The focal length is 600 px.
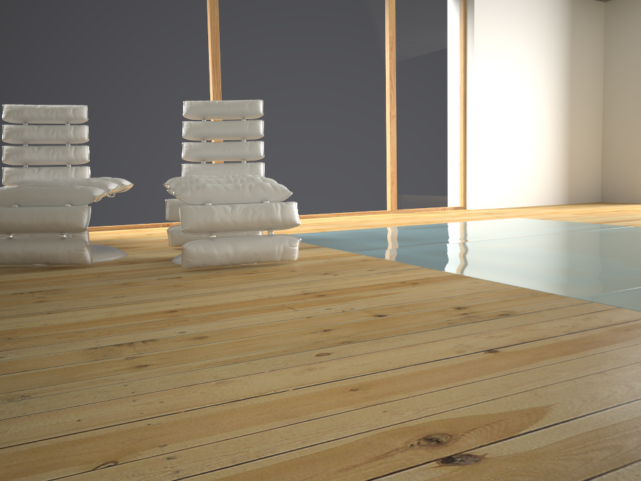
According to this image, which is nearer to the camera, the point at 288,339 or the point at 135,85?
the point at 288,339

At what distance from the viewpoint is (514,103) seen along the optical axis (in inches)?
267

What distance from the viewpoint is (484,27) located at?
6.47m

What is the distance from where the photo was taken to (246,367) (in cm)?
138

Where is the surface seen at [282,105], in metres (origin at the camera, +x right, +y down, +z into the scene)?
(-0.36, -1.26, 5.58)

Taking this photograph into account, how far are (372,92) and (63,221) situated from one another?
153 inches

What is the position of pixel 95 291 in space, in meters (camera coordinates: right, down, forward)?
(-0.87, 0.20, 2.32)

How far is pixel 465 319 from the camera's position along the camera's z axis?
1785mm

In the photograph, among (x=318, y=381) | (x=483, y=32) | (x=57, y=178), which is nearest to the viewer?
(x=318, y=381)

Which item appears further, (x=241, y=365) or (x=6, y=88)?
(x=6, y=88)

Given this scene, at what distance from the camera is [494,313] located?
1.85 m

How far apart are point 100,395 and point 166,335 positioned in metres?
0.45

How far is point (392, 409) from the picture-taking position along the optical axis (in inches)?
44.3

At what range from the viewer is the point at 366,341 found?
1575mm

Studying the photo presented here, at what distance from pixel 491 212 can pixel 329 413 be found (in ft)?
17.6

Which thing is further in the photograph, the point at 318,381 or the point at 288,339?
the point at 288,339

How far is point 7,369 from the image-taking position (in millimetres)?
1395

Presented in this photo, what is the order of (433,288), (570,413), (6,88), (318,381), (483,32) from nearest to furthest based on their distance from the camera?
(570,413) < (318,381) < (433,288) < (6,88) < (483,32)

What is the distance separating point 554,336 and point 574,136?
6.39m

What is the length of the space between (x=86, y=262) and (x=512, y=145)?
5.25 metres

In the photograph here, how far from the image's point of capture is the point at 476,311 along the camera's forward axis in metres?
1.89

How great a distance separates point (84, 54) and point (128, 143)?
774 mm

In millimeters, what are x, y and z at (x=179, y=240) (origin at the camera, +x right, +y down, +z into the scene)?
(-831, 0, 3556)
